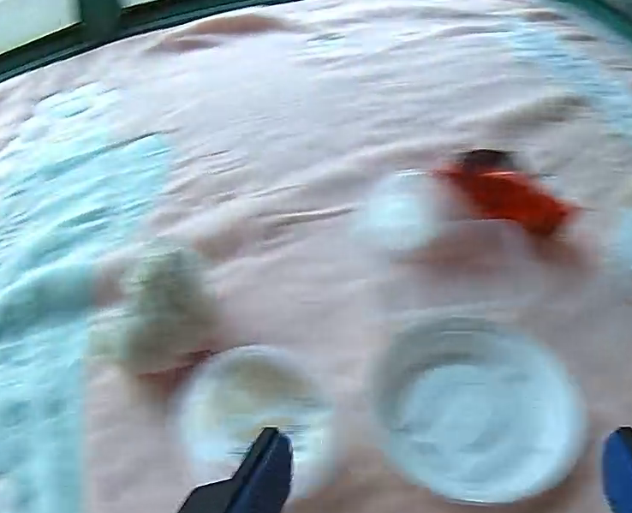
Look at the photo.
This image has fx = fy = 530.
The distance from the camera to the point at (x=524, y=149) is 37.7 cm.
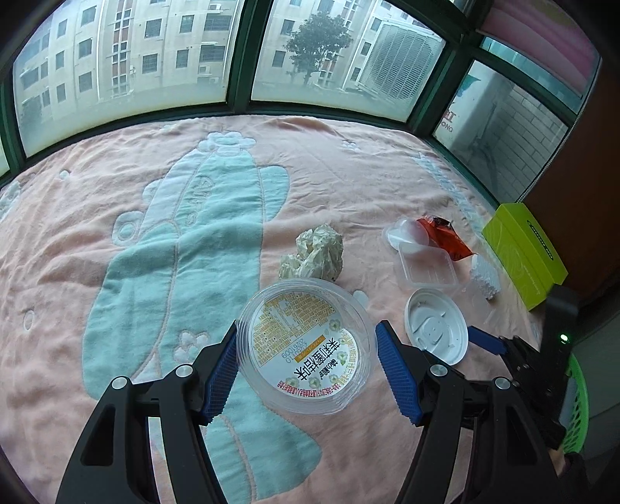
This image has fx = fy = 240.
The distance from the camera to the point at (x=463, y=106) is 68.7 cm.
